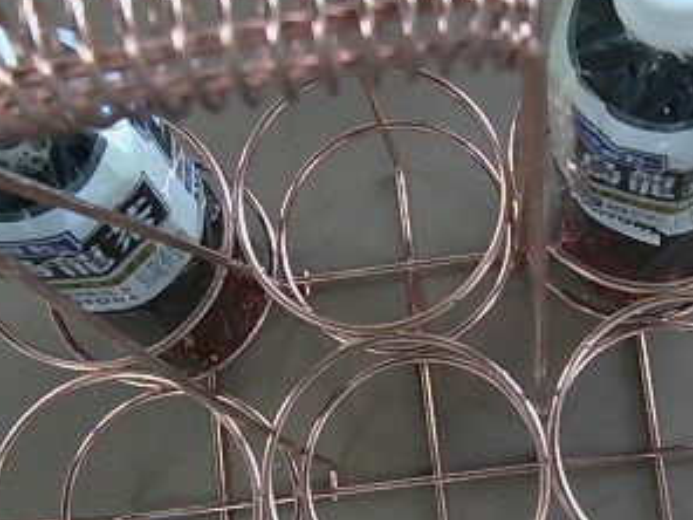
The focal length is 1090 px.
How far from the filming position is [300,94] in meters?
0.476

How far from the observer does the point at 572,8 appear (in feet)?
0.912

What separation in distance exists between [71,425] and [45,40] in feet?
1.133

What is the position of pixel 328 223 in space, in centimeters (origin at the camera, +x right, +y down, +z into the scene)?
(-0.7, -1.5, 46.3)

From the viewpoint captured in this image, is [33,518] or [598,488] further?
[33,518]

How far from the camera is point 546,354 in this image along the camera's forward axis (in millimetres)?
434

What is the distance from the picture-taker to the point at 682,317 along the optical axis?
42.9 cm

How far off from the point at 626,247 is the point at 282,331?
163 mm

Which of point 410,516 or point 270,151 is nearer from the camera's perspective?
point 410,516

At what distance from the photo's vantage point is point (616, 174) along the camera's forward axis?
0.959 feet

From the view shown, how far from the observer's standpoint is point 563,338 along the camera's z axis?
43.6 cm

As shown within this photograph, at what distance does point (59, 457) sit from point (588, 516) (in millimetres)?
219

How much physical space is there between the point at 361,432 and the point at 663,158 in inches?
8.21

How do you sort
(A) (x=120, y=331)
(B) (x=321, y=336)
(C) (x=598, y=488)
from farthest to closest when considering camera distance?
(B) (x=321, y=336)
(C) (x=598, y=488)
(A) (x=120, y=331)

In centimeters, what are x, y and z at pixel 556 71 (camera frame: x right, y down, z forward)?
(5.4, -4.8, 27.9)

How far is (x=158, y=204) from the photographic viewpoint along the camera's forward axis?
312mm

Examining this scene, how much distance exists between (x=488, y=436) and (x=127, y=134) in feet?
0.679

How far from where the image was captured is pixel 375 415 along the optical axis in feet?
1.449

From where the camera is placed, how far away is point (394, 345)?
17.00 inches

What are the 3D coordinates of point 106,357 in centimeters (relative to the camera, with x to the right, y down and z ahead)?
(-10.0, 4.1, 46.5)

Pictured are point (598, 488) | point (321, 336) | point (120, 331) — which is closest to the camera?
point (120, 331)

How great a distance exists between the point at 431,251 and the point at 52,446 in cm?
17.7

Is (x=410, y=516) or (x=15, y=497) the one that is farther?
(x=15, y=497)
